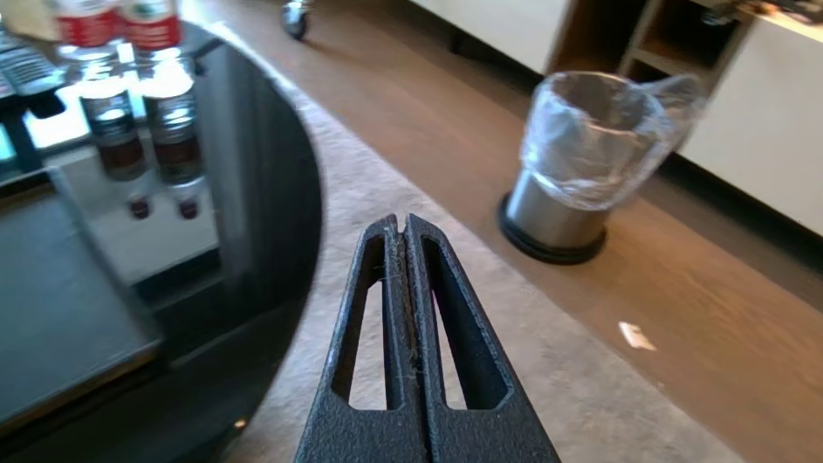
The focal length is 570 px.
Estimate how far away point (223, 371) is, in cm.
41.3
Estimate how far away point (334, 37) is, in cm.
173.8
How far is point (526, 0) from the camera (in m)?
1.38
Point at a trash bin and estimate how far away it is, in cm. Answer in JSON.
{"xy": [609, 159], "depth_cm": 93.4}
